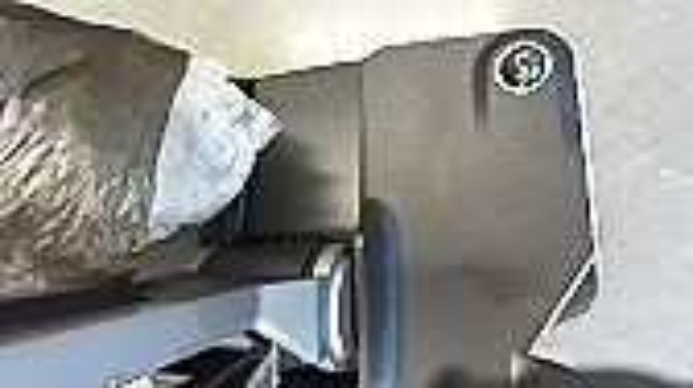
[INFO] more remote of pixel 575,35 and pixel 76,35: Pixel 575,35.
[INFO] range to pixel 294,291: 31.1 centimeters.
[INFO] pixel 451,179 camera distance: 39.7 centimeters.
